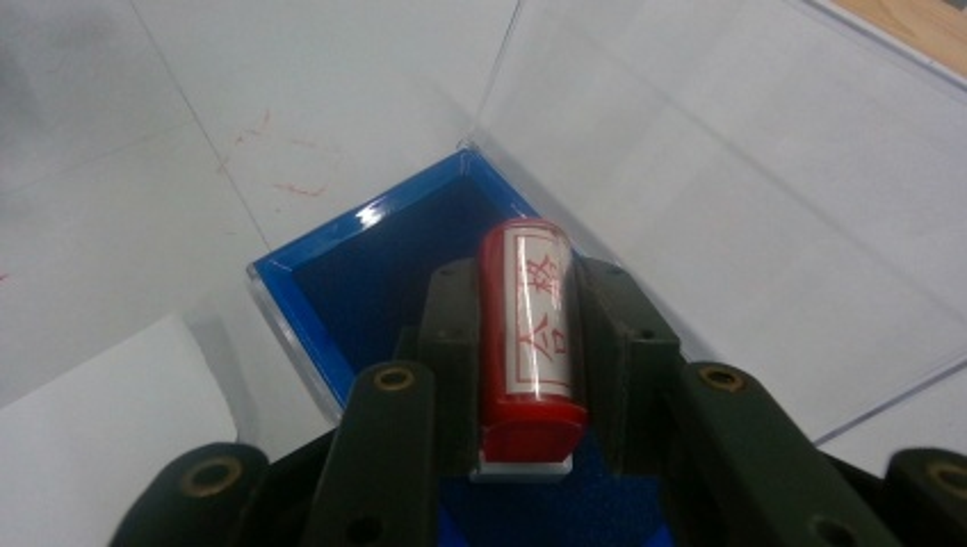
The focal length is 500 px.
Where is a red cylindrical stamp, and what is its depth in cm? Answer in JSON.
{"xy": [532, 415], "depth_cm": 8.2}
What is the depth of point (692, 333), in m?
0.16
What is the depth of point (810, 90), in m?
0.22
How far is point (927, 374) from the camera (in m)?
0.15
